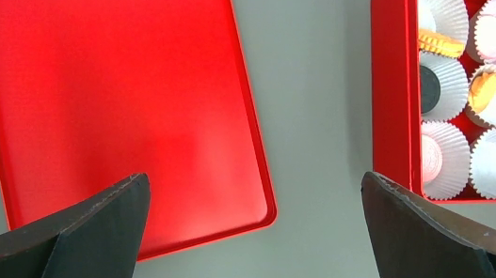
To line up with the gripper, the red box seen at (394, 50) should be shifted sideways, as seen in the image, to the left.
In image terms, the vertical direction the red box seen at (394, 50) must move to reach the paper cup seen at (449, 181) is down.
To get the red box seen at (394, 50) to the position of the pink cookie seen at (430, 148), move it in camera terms 0.045 m right, 0.086 m down and 0.028 m forward.
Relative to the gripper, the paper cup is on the right.
